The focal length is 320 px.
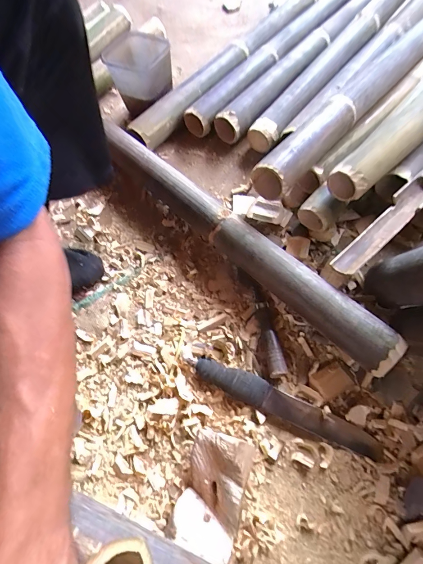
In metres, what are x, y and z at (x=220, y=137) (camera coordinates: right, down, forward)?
(0.020, -0.305, 0.667)

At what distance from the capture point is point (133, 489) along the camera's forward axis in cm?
41.9

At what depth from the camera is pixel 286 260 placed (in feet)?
1.497

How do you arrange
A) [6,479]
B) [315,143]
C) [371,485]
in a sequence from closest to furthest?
[6,479] < [371,485] < [315,143]

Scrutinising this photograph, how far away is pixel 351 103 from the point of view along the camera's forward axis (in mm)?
514

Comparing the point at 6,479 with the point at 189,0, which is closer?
the point at 6,479

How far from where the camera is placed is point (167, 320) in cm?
50.7

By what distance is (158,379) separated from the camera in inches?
18.37

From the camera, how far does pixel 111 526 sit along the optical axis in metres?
0.328

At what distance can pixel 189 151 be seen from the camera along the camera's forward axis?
0.666 meters

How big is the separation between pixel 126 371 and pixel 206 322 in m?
0.137

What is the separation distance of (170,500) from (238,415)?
12.9 cm

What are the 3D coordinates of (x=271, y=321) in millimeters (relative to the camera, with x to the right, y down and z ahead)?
(91, 60, 488)

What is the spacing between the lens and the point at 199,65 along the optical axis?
0.753 m

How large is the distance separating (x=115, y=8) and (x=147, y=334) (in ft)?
2.839

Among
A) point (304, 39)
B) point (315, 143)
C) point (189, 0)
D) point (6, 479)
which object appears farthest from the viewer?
point (189, 0)

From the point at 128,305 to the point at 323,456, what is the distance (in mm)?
349

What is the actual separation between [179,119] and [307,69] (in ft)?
0.954

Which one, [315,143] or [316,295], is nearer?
[316,295]

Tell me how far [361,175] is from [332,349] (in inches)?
9.87

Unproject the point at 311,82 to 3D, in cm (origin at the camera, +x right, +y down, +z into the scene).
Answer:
(20.1, -40.1, 62.4)

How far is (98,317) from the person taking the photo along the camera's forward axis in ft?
1.689

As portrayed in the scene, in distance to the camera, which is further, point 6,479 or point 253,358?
point 253,358
